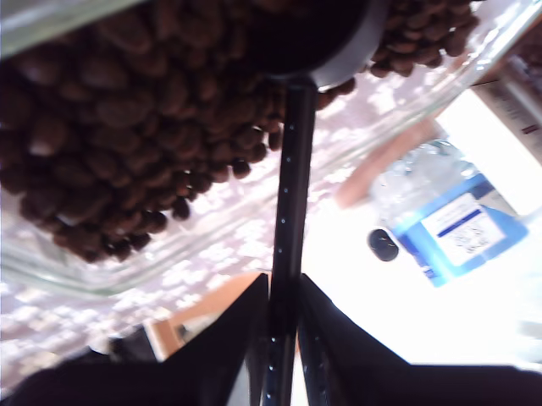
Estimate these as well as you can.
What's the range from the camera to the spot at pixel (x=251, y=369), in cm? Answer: Approximately 9.3 centimeters.
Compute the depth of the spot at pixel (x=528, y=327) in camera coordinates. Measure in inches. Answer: 20.9 inches or so.
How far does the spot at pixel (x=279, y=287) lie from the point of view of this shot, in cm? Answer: About 11.6 centimeters.
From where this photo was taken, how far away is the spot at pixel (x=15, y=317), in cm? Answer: 27.8 centimeters.
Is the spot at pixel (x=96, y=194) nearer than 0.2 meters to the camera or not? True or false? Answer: true
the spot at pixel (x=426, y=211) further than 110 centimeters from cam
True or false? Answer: false
